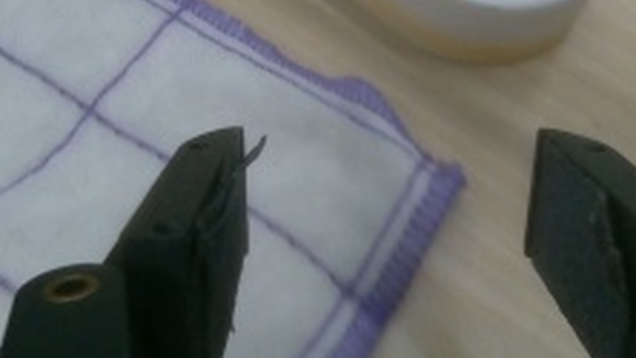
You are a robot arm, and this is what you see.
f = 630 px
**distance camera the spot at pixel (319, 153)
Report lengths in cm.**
15.9 centimeters

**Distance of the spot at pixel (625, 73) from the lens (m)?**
0.169 meters

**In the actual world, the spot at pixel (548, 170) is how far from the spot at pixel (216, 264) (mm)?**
51 millimeters

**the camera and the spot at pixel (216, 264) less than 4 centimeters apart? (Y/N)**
N

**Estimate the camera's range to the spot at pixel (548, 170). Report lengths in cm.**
9.4 centimeters

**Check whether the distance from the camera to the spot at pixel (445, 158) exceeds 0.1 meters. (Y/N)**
Y

